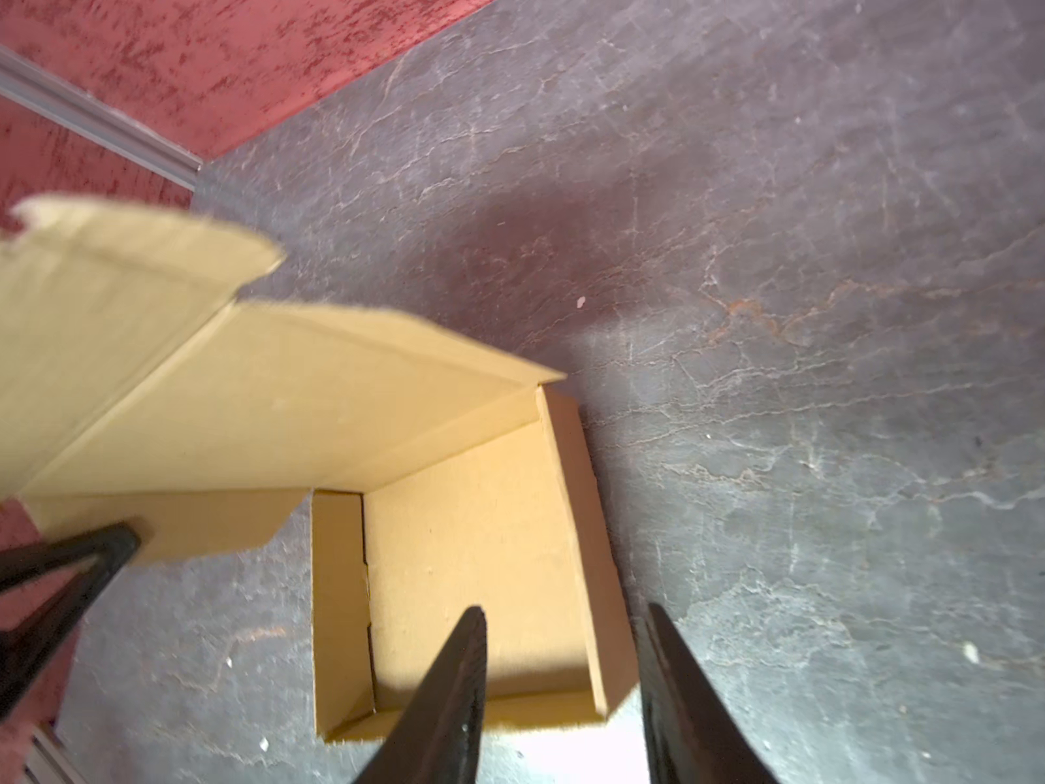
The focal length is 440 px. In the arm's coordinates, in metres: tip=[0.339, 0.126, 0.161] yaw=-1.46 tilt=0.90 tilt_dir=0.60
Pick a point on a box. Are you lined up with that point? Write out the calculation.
Box: at (155, 401)
Going straight down, the gripper lands at: (703, 570)
Offset right in the image ≈ -0.138 m
Offset up in the image ≈ 0.060 m
Image right, in the arm's axes = (cos(yaw), sin(yaw)) = (cos(-1.46), sin(-1.46)) = (0.111, -0.994)
Image up, in the arm's axes = (-sin(yaw), cos(yaw)) = (0.994, 0.111)
Move = offset right * image right + offset up * image up = -0.138 * (0.111, -0.994) + 0.060 * (0.994, 0.111) = (0.044, 0.144) m
New position = tip + move = (0.339, 0.126) + (0.044, 0.144) = (0.383, 0.270) m
Length of the move = sqrt(0.044^2 + 0.144^2) = 0.151 m
Lined up (within 0.02 m)? 0.151 >= 0.02, so no
